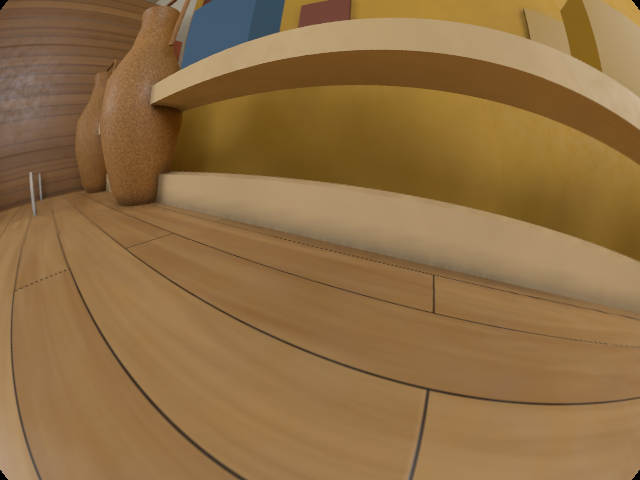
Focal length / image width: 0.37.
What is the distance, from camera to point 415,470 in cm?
6.4

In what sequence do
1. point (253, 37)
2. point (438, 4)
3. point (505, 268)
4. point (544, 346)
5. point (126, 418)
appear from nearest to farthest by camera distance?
point (126, 418)
point (544, 346)
point (505, 268)
point (253, 37)
point (438, 4)

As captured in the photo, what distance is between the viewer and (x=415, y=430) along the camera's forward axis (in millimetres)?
86

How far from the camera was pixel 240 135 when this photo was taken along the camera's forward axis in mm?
962

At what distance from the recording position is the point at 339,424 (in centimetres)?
9.2

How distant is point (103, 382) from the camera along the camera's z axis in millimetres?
78

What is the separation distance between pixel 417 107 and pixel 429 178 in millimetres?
241

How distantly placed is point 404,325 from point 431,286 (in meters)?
0.087

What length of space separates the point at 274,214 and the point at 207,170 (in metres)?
0.941

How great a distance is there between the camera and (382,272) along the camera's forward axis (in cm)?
26.6

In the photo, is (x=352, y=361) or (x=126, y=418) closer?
(x=126, y=418)

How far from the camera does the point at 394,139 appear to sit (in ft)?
2.331

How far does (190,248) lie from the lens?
0.280 metres

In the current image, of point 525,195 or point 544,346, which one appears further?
point 525,195

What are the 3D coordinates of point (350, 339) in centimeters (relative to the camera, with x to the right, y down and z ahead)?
(2.1, 7.0, 15.6)

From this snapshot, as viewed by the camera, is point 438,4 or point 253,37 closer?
point 253,37

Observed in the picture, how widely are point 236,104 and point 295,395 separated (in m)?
1.150

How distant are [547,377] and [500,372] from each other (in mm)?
48

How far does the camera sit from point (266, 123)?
0.892 metres

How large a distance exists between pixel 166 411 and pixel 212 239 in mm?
267

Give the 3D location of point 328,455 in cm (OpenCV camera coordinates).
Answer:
(0.4, 9.6, 7.5)

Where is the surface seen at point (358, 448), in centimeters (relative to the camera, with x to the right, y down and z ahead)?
(1.8, 9.6, 7.8)

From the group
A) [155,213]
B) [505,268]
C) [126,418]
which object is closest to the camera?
[126,418]
